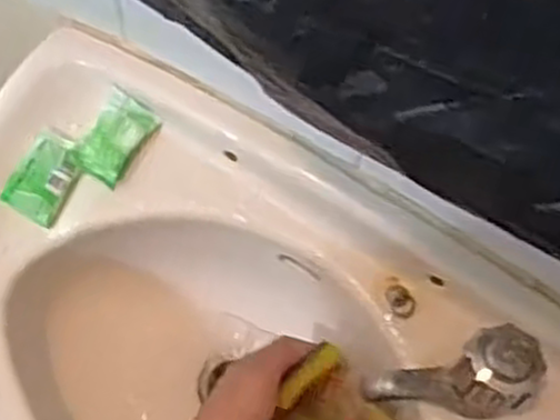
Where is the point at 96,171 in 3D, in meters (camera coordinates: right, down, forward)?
(-0.136, -0.028, 0.618)

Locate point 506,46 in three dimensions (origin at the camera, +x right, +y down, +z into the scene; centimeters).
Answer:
(8.4, -6.1, 32.3)

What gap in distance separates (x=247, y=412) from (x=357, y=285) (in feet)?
0.425

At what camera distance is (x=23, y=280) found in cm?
60.4

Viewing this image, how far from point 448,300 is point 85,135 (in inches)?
11.43

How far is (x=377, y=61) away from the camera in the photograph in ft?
1.165

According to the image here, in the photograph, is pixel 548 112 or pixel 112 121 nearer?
pixel 548 112

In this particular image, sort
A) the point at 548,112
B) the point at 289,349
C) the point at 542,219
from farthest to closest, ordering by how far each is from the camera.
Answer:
the point at 289,349 > the point at 542,219 > the point at 548,112

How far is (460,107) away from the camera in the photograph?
34.8 cm

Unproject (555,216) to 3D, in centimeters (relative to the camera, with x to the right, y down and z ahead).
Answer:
(11.2, 0.2, 35.8)

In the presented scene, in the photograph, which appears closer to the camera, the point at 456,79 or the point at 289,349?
the point at 456,79

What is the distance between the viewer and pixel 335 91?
1.227 ft

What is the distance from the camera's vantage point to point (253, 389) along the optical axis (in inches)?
22.31

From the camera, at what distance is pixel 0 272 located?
599 millimetres

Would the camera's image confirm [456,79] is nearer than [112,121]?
Yes

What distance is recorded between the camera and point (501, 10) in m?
0.316

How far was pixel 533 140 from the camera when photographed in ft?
1.115

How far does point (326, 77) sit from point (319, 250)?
0.915 ft

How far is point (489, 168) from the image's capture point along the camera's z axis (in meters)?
0.360

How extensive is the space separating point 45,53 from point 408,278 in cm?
32.5

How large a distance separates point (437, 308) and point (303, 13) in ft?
1.000

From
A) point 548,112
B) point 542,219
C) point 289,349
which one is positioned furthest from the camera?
point 289,349
